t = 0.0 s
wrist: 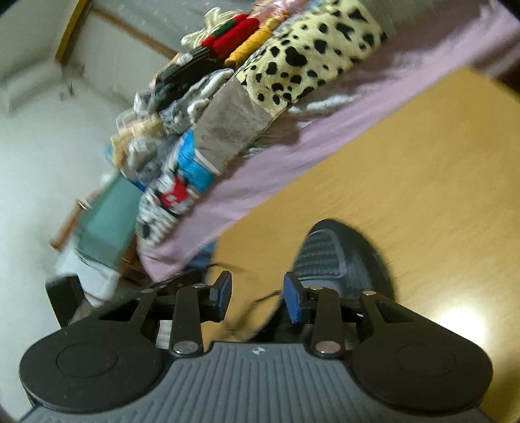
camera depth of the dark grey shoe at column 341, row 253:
20.9 cm
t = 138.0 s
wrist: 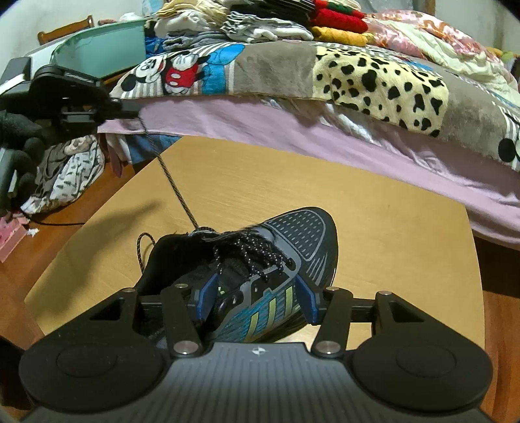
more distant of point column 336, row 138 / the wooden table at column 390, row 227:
point column 336, row 138
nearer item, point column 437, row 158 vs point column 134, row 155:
point column 437, row 158
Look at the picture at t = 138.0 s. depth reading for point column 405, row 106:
37.8 cm
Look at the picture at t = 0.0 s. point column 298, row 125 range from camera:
44.9 cm
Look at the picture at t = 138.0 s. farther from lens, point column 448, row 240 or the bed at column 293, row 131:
the bed at column 293, row 131
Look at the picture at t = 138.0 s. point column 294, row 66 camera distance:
42.2 cm
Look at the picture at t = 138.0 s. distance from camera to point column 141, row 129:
61.8 cm
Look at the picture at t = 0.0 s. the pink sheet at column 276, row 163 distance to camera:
49.3 cm
